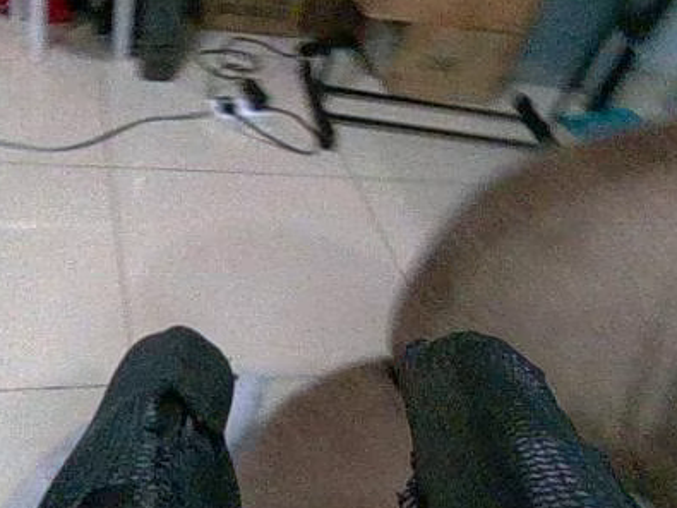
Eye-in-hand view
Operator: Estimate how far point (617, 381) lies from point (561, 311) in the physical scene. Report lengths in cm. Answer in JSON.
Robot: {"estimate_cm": 9.1}
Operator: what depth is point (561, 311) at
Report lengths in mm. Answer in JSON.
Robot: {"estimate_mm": 598}
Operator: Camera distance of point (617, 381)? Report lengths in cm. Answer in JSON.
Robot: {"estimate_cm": 62.9}
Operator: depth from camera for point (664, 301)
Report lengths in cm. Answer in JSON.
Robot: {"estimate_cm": 59.8}
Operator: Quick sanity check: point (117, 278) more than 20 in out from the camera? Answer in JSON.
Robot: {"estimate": true}
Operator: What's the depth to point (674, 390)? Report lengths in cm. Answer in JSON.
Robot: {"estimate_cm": 62.6}
